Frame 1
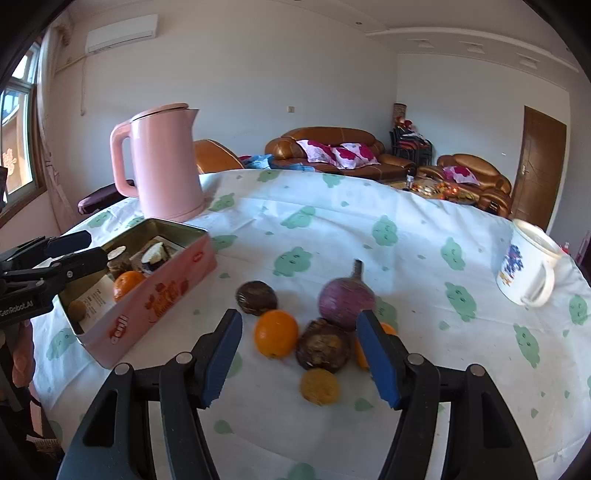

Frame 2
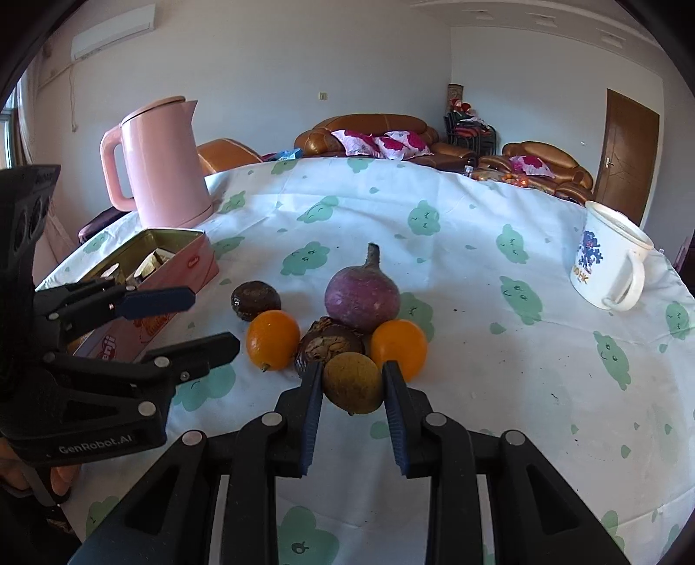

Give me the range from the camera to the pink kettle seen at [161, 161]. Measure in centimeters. 28.9 cm
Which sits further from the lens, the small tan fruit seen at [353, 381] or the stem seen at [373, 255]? the stem
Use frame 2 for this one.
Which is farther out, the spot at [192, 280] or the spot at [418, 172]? the spot at [418, 172]
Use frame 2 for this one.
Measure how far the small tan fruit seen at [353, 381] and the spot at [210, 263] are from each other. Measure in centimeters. 21.6 cm
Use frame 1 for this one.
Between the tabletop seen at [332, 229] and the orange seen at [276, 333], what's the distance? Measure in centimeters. 22.3 cm
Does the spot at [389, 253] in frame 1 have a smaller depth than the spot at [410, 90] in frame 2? yes
